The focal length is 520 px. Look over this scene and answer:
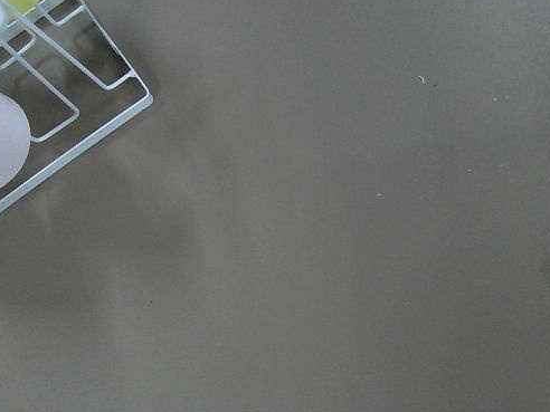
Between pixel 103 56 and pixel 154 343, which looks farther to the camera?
pixel 103 56

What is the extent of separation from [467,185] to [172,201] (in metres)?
0.24

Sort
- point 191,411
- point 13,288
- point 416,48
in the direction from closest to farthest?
point 191,411
point 13,288
point 416,48

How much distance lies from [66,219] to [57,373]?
0.12 meters

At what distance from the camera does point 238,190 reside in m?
0.42

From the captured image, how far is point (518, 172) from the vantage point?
0.42 meters

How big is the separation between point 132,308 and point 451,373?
248 millimetres

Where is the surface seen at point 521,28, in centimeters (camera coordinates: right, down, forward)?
(20.6, -14.8, 44.4)

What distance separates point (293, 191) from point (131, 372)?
0.19 m

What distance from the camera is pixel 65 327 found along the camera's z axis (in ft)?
1.33

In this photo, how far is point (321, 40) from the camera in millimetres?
449

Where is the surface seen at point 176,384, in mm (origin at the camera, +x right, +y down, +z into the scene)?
(-76, 137, 392)

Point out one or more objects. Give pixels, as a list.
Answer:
- wire cup rack (46, 173)

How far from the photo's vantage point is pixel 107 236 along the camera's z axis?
1.375ft

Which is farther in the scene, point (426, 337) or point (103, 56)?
point (103, 56)

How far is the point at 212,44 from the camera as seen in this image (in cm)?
45.2

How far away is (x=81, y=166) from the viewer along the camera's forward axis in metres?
0.43

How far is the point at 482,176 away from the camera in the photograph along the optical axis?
0.42m
